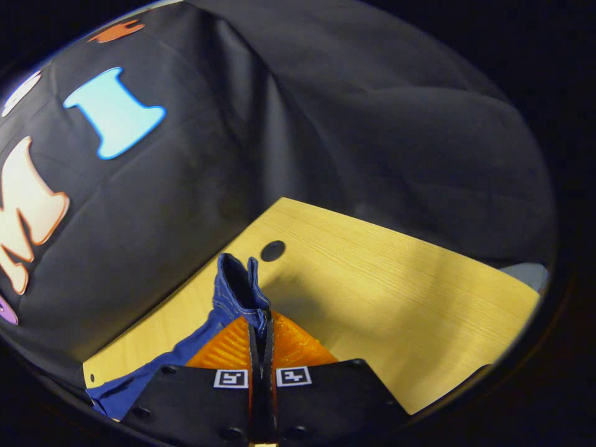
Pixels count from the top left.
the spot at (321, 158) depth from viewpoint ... 58.9 centimetres
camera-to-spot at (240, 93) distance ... 41.4 centimetres
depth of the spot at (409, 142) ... 42.3 centimetres
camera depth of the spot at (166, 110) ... 29.9 centimetres
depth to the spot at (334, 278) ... 28.7 centimetres
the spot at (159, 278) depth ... 38.0 centimetres
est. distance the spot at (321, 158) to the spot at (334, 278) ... 44.2 centimetres
